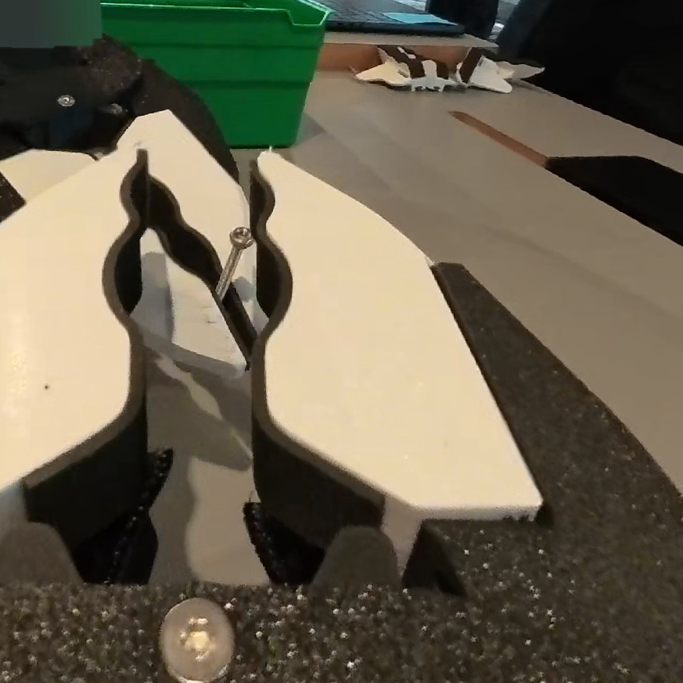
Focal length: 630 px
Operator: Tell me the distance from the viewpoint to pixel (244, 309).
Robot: 166 millimeters
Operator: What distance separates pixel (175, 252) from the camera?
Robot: 179 millimeters
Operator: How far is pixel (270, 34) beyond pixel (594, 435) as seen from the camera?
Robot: 313 millimeters
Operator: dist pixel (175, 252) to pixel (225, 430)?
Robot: 77 millimeters
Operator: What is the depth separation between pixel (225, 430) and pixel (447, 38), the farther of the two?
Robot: 544 millimeters
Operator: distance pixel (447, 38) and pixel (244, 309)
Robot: 731 millimeters
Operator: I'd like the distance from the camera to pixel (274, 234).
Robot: 98 millimeters
